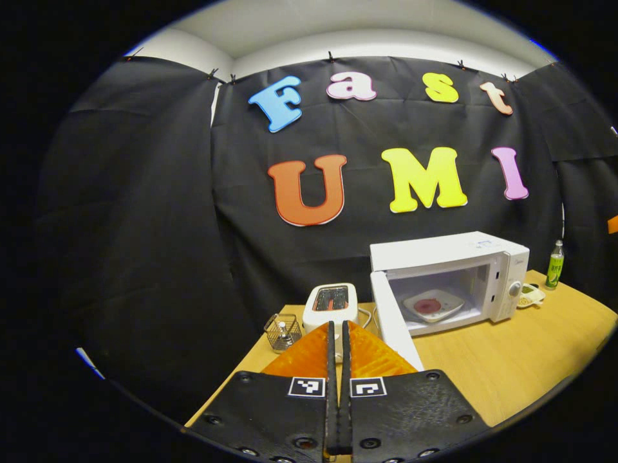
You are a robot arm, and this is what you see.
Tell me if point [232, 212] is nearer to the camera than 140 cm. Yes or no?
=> Yes
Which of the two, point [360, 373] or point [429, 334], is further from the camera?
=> point [429, 334]
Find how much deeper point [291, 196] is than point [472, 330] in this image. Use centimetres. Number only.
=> 41.3
